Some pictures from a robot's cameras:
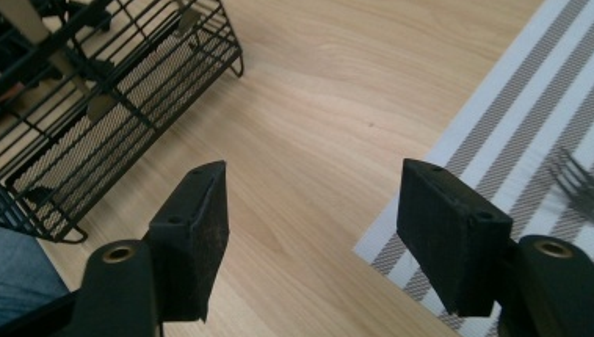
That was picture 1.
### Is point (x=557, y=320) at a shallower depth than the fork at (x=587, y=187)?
Yep

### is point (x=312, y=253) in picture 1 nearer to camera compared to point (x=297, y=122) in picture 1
Yep

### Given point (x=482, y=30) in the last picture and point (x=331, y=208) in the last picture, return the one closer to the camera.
It looks like point (x=331, y=208) in the last picture is nearer.

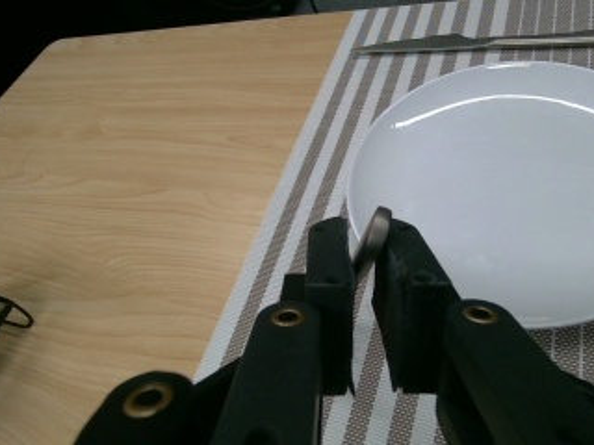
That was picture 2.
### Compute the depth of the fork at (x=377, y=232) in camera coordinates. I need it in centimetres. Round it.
Its depth is about 9 cm.

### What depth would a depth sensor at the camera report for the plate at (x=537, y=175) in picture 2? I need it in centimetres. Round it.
The plate at (x=537, y=175) in picture 2 sits about 25 cm away.

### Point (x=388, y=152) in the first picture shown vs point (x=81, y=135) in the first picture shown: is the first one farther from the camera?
Nope

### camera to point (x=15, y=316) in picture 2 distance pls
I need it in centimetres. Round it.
That's 35 cm.

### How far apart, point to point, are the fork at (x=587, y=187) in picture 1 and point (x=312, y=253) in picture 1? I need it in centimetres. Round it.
Roughly 17 cm.

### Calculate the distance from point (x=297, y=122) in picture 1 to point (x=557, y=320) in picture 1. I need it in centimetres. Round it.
That's roughly 22 cm.

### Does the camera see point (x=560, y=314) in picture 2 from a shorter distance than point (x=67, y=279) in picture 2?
Yep

